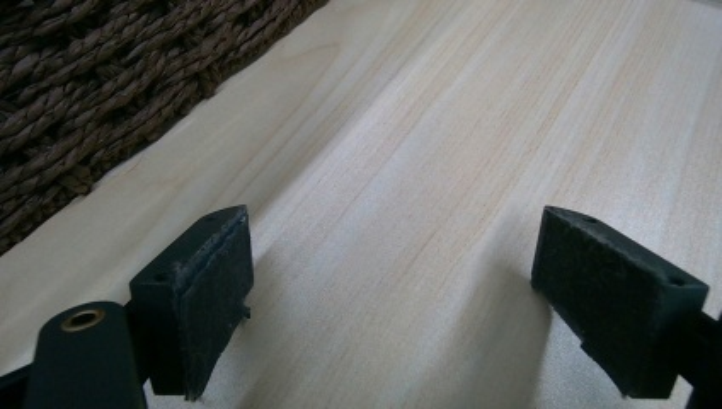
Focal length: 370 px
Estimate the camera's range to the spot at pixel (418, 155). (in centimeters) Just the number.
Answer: 12.4
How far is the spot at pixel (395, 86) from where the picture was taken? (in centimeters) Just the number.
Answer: 13.9
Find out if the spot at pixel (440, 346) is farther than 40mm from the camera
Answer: Yes.
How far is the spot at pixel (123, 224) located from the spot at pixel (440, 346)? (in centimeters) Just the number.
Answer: 9.8
